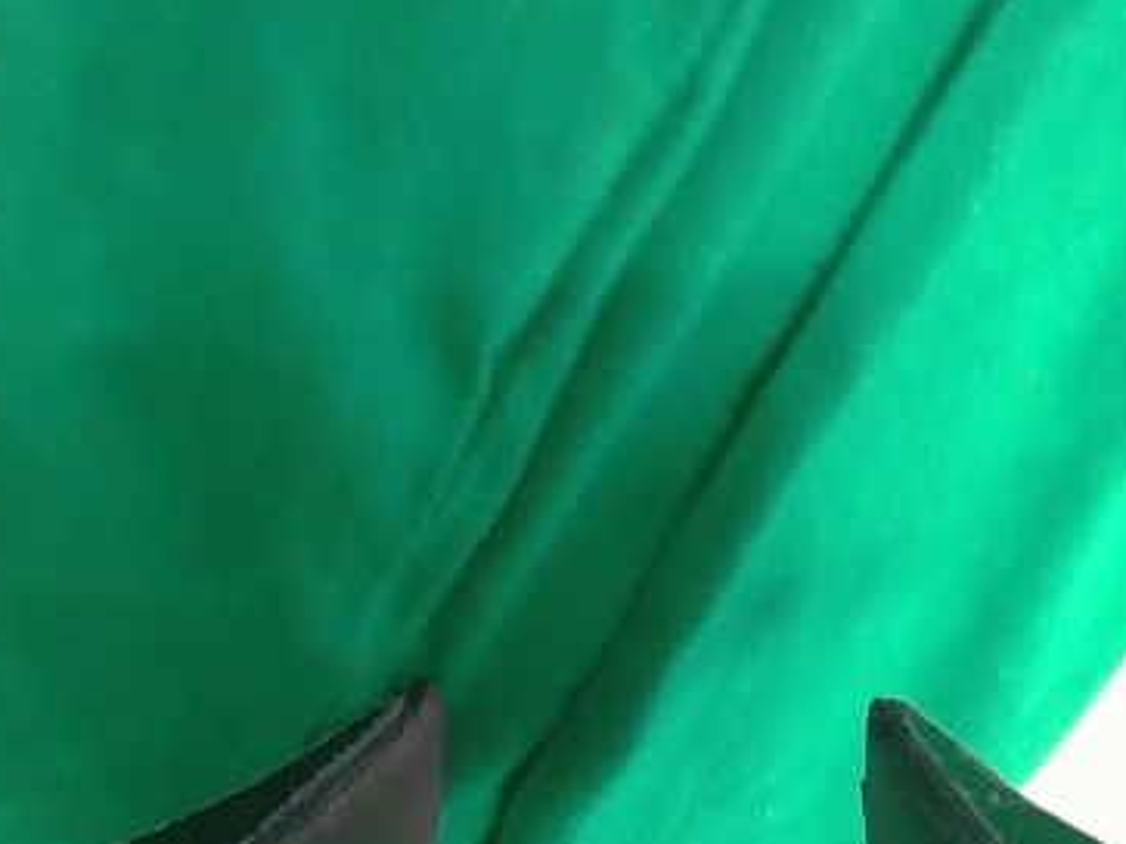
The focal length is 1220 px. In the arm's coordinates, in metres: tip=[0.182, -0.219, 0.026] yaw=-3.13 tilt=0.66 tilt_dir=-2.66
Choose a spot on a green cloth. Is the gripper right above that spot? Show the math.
Green cloth: pixel (683, 290)
Spot straight below the gripper: (584, 654)
Gap right in the picture: about 0.014 m
Gap up in the picture: about 0.048 m
Picture right, in the arm's axes = (cos(yaw), sin(yaw)) = (cos(-3.13), sin(-3.13)) = (-1.000, -0.012)
Picture up, in the arm's axes = (-sin(yaw), cos(yaw)) = (0.012, -1.000)
Move = gap right * picture right + gap up * picture up = 0.014 * (-1.000, -0.012) + 0.048 * (0.012, -1.000) = (-0.013, -0.048) m
Target = tip + move = (0.182, -0.219) + (-0.013, -0.048) = (0.169, -0.267) m
Distance to move = sqrt((-0.013)^2 + (-0.048)^2) = 0.050 m
Lined up (within 0.02 m)? 0.050 >= 0.02, so no
